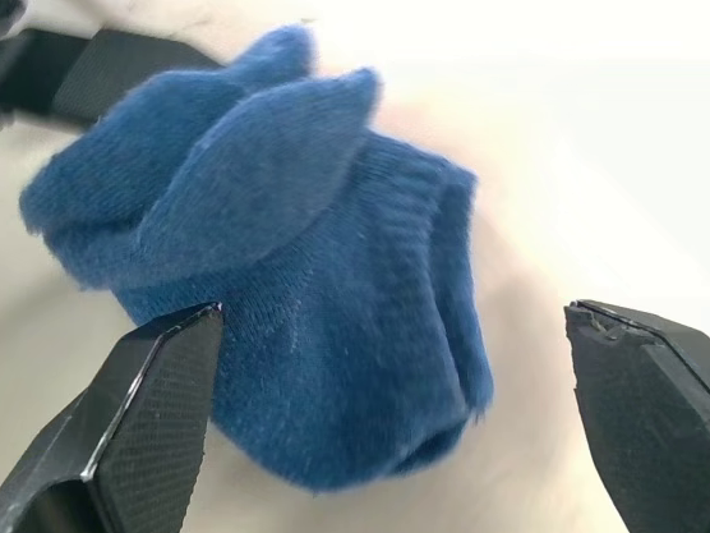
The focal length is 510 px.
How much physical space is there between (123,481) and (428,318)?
0.07 metres

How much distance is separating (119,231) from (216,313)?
24 millimetres

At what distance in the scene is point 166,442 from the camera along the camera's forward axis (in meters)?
0.07

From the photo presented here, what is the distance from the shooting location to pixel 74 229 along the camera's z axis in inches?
3.79

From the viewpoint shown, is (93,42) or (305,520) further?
(93,42)

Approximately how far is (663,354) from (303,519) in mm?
79

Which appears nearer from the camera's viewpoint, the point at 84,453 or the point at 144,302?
the point at 84,453

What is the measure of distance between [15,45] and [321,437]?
0.14 meters

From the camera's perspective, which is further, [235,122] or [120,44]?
[120,44]

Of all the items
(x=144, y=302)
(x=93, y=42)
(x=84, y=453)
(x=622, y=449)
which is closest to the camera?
(x=84, y=453)

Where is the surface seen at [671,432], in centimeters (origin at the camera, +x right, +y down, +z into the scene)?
(4.3, 2.2, 6.8)

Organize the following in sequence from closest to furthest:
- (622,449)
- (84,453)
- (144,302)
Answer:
(84,453), (622,449), (144,302)

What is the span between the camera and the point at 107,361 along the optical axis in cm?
7.2

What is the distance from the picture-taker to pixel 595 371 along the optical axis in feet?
0.29

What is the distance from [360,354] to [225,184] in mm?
46

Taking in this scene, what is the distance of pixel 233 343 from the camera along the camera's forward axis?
0.11m

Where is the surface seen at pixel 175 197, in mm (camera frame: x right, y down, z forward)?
(-32, -12, 90)

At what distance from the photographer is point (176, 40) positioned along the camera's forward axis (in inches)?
6.21

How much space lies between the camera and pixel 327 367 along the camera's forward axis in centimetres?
10.9

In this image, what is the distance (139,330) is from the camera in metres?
0.08

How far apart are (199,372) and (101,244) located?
32 millimetres

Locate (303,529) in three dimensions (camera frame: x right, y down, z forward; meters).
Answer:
(-0.011, 0.057, 0.107)

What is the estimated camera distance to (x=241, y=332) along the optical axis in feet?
0.36
